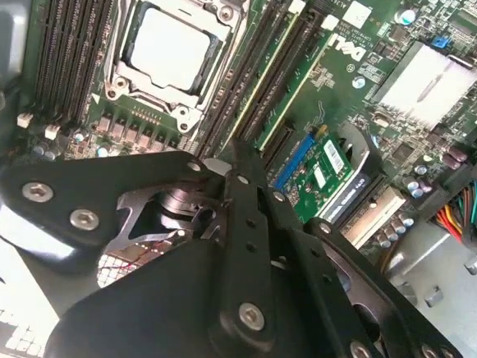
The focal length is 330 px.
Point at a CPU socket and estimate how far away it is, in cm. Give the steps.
Pixel: (169, 47)
Endpoints: (110, 39), (229, 63)
Size in the image = √((229 - 110)² + (63 - 39)²) = 121 px
Physical size ≈ 7.9 cm
Distance from the camera = focal length · physical size / size in the image = 330 · 7.9 / 121 = 21.5 cm
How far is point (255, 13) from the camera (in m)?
0.199
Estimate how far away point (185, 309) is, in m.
0.069
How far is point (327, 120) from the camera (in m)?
0.232
